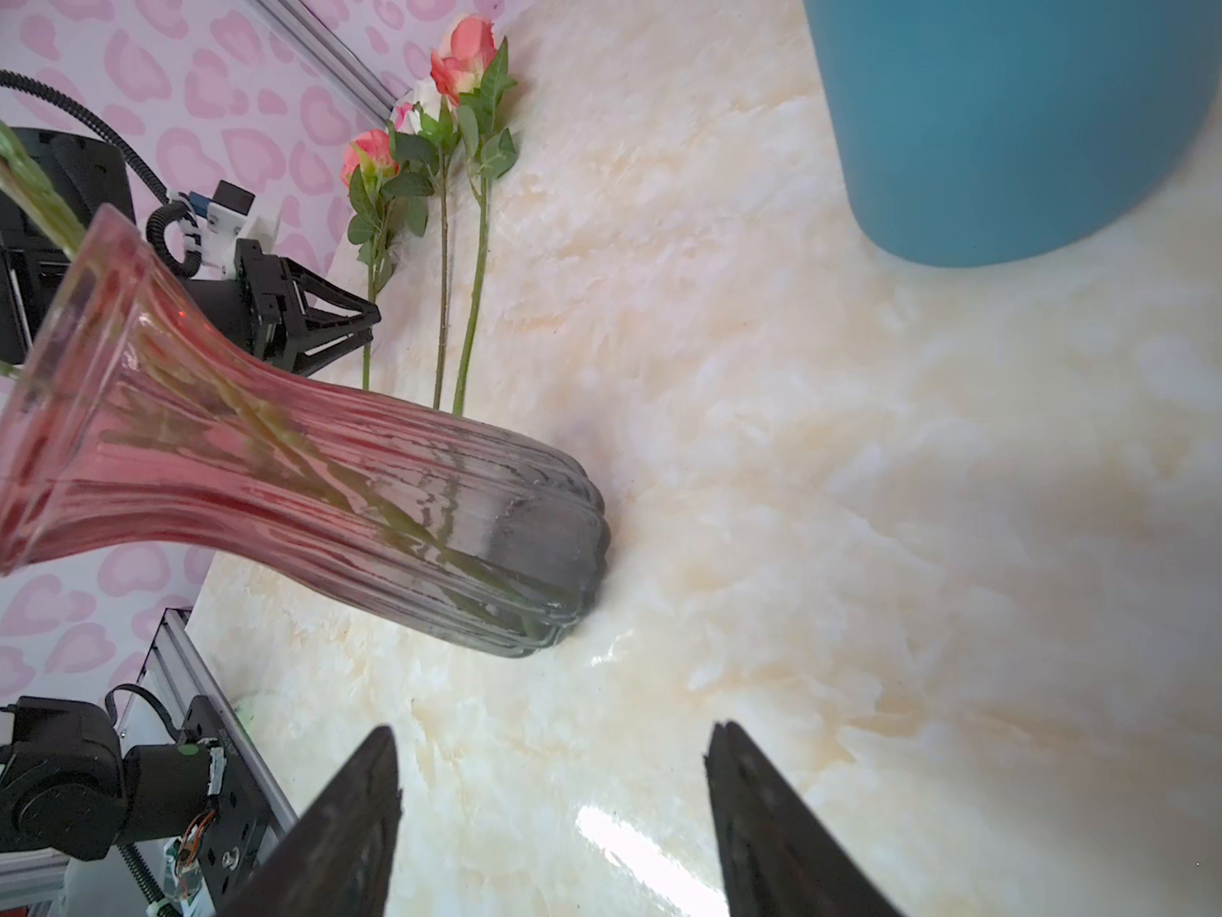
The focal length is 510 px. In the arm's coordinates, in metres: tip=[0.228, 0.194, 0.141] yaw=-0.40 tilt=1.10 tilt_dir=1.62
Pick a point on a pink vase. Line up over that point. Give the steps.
Pink vase: pixel (414, 510)
Where the gripper would land: (783, 741)
Error right in the image: about -0.084 m
Error up in the image: about 0.074 m
Image right, in the arm's axes = (cos(yaw), sin(yaw)) = (cos(-0.40), sin(-0.40)) = (0.921, -0.389)
Image up, in the arm's axes = (-sin(yaw), cos(yaw)) = (0.389, 0.921)
Move = error right * image right + error up * image up = -0.084 * (0.921, -0.389) + 0.074 * (0.389, 0.921) = (-0.049, 0.101) m
Goal = tip + move = (0.228, 0.194) + (-0.049, 0.101) = (0.179, 0.295) m
Distance to move = sqrt((-0.049)^2 + 0.101^2) = 0.112 m
Already lined up (within 0.02 m)? 0.112 >= 0.02, so no
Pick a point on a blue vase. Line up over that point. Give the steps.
Blue vase: pixel (1015, 116)
Where the gripper would land: (783, 741)
Error right in the image: about 0.113 m
Error up in the image: about 0.141 m
Image right, in the arm's axes = (cos(yaw), sin(yaw)) = (cos(-0.40), sin(-0.40)) = (0.921, -0.389)
Image up, in the arm's axes = (-sin(yaw), cos(yaw)) = (0.389, 0.921)
Move = error right * image right + error up * image up = 0.113 * (0.921, -0.389) + 0.141 * (0.389, 0.921) = (0.159, 0.086) m
Goal = tip + move = (0.228, 0.194) + (0.159, 0.086) = (0.387, 0.280) m
Distance to move = sqrt(0.159^2 + 0.086^2) = 0.181 m
Already lined up (within 0.02 m)? 0.181 >= 0.02, so no
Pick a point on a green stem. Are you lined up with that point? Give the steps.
Green stem: pixel (470, 332)
Where the gripper would land: (783, 741)
Error right in the image: about -0.181 m
Error up in the image: about 0.269 m
Image right, in the arm's axes = (cos(yaw), sin(yaw)) = (cos(-0.40), sin(-0.40)) = (0.921, -0.389)
Image up, in the arm's axes = (-sin(yaw), cos(yaw)) = (0.389, 0.921)
Move = error right * image right + error up * image up = -0.181 * (0.921, -0.389) + 0.269 * (0.389, 0.921) = (-0.062, 0.318) m
Goal = tip + move = (0.228, 0.194) + (-0.062, 0.318) = (0.166, 0.512) m
Distance to move = sqrt((-0.062)^2 + 0.318^2) = 0.324 m
Lined up (within 0.02 m)? 0.324 >= 0.02, so no
